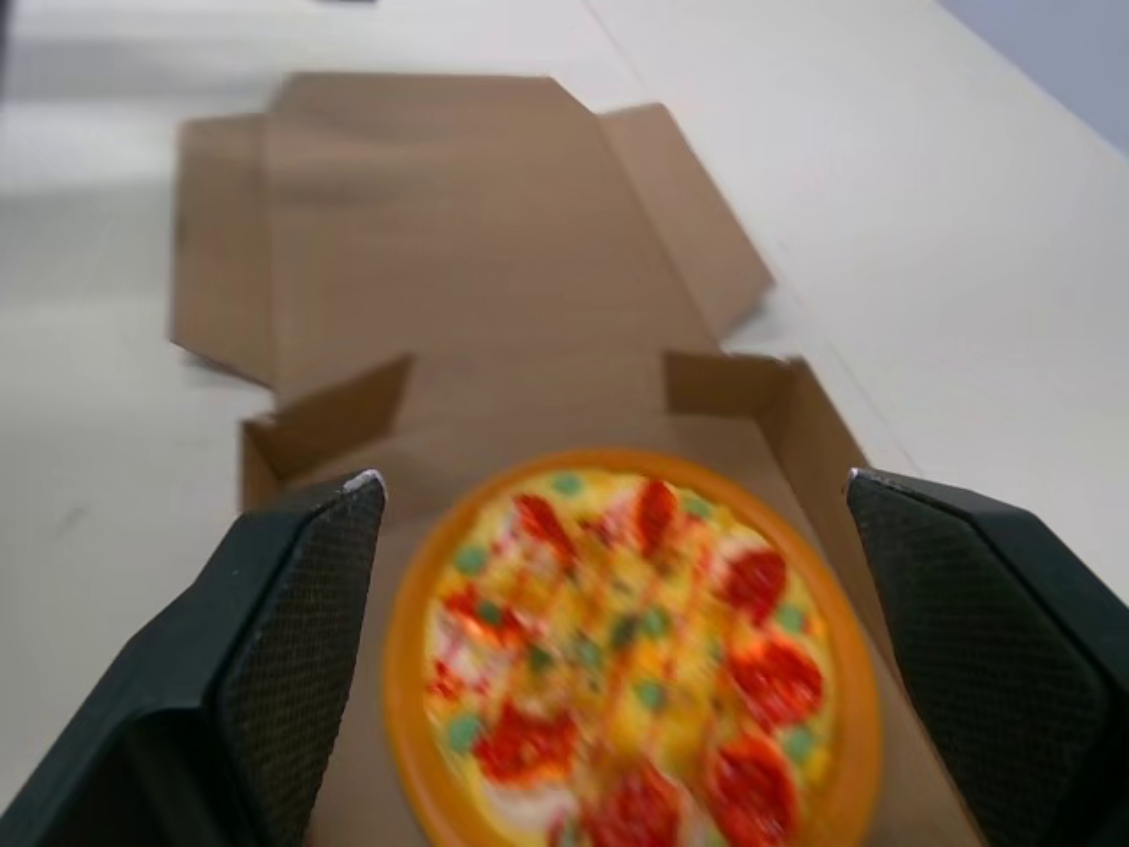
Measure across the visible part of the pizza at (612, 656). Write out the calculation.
Physical span ≈ 13.2 cm
Edges: (422, 656), (829, 656)
Span in the image = 829 - 422 = 407 px
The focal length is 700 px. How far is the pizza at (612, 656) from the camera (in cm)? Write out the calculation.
Depth = focal length * physical span / span in the image = 700 * 13.2 / 407 = 22.7 cm
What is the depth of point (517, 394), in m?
0.312
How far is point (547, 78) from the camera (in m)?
0.480
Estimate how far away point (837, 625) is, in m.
0.237
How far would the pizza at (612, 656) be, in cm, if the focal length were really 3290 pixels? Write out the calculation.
Depth = focal length * physical span / span in the image = 3290 * 13.2 / 407 = 106.7 cm
